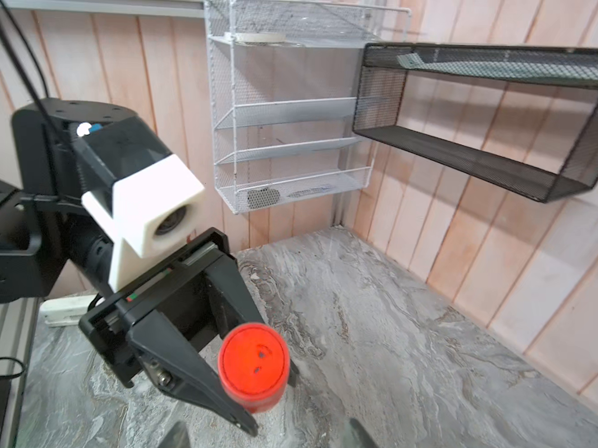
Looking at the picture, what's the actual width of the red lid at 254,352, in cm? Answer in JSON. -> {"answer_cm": 3.2}
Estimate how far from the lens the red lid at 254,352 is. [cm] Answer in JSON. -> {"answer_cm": 13.8}
